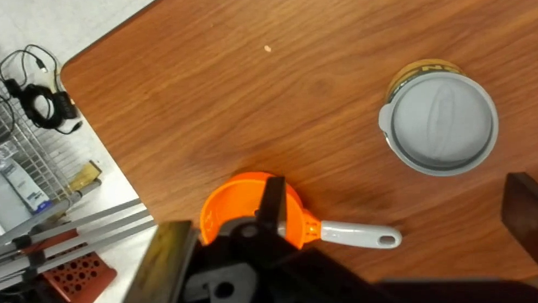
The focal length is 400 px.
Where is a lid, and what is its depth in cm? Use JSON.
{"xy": [437, 119], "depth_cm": 24.4}
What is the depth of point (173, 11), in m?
0.314
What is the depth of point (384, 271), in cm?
35.4
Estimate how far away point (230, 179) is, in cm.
33.1
